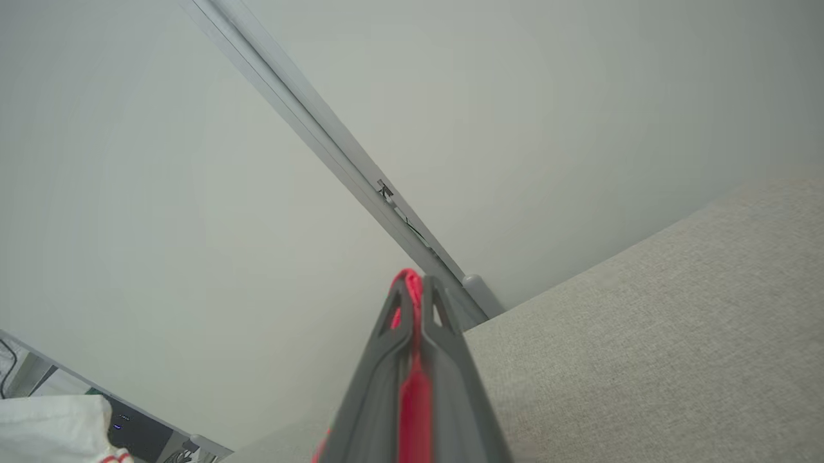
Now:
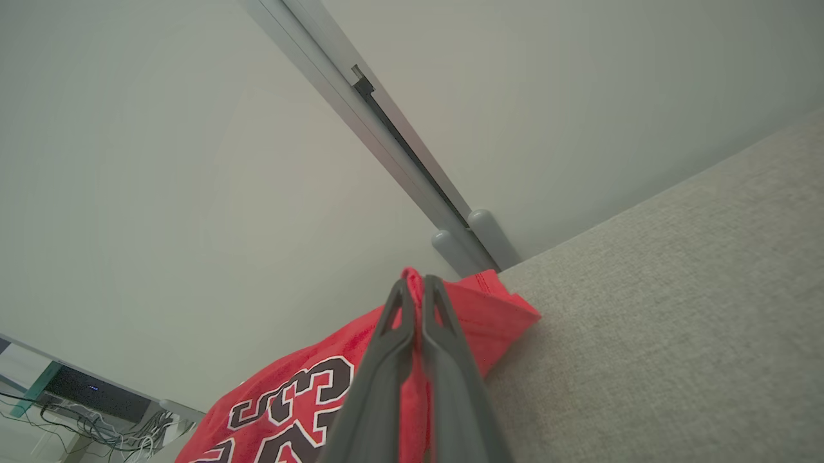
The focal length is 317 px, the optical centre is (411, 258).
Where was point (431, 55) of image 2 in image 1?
[435, 172]
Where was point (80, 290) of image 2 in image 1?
[143, 334]
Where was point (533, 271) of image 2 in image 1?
[494, 326]
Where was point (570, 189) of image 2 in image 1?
[542, 260]
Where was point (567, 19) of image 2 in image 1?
[527, 150]
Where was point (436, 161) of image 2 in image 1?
[438, 240]
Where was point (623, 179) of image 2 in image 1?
[582, 253]
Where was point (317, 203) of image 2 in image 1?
[347, 268]
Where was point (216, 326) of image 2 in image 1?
[252, 367]
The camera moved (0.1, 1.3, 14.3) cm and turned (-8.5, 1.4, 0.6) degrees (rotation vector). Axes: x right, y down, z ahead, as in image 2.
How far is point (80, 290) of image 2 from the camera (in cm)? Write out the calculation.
In image 1: (143, 334)
Lens distortion: too large to triangulate
Estimated depth ≈ 62.0 cm
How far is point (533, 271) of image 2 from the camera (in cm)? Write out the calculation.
In image 1: (494, 326)
Lens distortion: small
Corrected for the turn = (494, 326) rotated by (8.5, -1.4, -0.6) degrees = (485, 277)
Shift in x = 485 - 533 = -48 px
Pixels from centre = 485 - 411 = 74 px
Depth = (focal length * move right - pixels from centre * move ahead) / shift = (317 * 0.1 - 74 * 14.3) / (-48) = (31.7 - 1058.2) / (-48) = -1026.5 / (-48) = 21.4 cm
